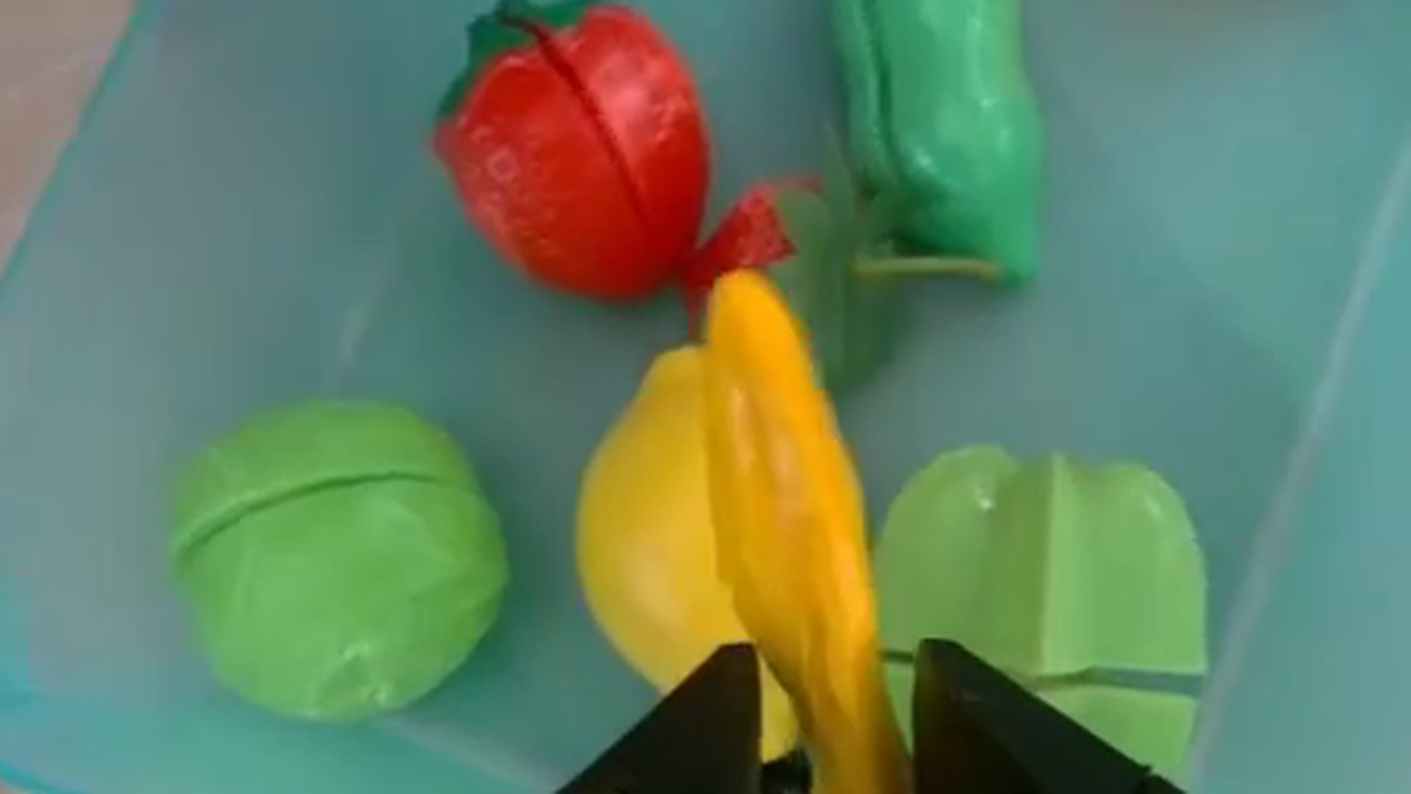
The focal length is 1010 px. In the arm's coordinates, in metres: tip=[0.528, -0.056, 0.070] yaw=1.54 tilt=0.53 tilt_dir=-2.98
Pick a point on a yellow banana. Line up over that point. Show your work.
Yellow banana: at (795, 590)
Going straight down, the gripper lands at: (840, 687)
Gap right in the picture ≈ -0.004 m
Gap up in the picture ≈ 0.010 m
Picture right, in the arm's axes = (cos(yaw), sin(yaw)) = (cos(1.54), sin(1.54)) = (0.031, 1.000)
Picture up, in the arm's axes = (-sin(yaw), cos(yaw)) = (-1.000, 0.031)
Move = gap right · picture right + gap up · picture up = -0.004 · (0.031, 1.000) + 0.010 · (-1.000, 0.031) = (-0.010, -0.004) m
New position = tip + move = (0.528, -0.056) + (-0.010, -0.004) = (0.518, -0.060) m
Distance to move = √((-0.010)² + (-0.004)²) = 0.011 m
Lined up before moving (within 0.02 m)? 0.011 < 0.02, so yes
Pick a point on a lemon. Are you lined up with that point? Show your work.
Lemon: at (640, 549)
Going straight down, the gripper lands at: (840, 687)
Gap right in the picture ≈ -0.030 m
Gap up in the picture ≈ 0.019 m
Picture right, in the arm's axes = (cos(yaw), sin(yaw)) = (cos(1.54), sin(1.54)) = (0.031, 1.000)
Picture up, in the arm's axes = (-sin(yaw), cos(yaw)) = (-1.000, 0.031)
Move = gap right · picture right + gap up · picture up = -0.030 · (0.031, 1.000) + 0.019 · (-1.000, 0.031) = (-0.020, -0.029) m
New position = tip + move = (0.528, -0.056) + (-0.020, -0.029) = (0.508, -0.085) m
Distance to move = √((-0.020)² + (-0.029)²) = 0.035 m
Lined up (within 0.02 m)? 0.035 ≥ 0.02, so no
